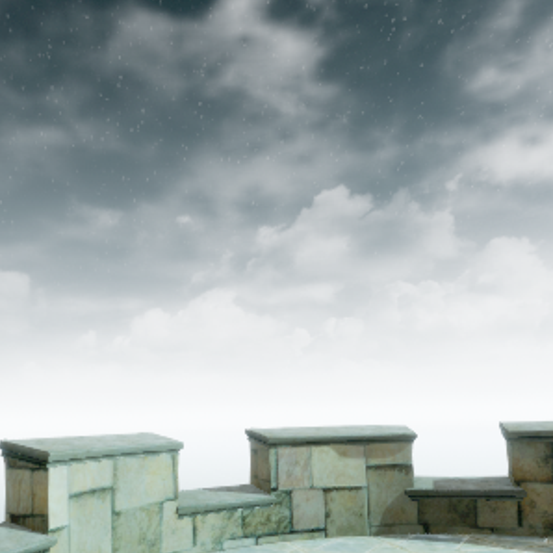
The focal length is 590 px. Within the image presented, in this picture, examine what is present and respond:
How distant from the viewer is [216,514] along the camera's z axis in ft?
23.5

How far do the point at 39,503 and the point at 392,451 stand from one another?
16.7ft

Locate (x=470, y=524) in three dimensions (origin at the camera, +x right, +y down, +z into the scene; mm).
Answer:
(2686, 3527, 8201)

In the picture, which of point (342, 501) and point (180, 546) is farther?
point (342, 501)

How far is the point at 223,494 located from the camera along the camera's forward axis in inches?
298

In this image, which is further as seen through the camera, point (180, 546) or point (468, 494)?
point (468, 494)

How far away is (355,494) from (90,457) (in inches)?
161

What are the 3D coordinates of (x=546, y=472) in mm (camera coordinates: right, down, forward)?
(3580, 2720, 8153)

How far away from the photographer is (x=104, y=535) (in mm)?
5782

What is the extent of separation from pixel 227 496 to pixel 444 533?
10.3ft

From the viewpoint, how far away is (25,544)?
4.64 meters

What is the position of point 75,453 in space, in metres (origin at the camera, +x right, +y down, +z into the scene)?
(-1.99, 1.78, 5.46)

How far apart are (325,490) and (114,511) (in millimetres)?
3246

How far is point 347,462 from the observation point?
827cm

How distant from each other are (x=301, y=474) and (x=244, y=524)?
1094mm

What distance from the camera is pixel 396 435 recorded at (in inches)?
331

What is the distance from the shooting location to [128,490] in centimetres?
623

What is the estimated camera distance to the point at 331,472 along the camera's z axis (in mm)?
8171

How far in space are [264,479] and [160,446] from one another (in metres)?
1.93

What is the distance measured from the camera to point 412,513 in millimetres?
8242
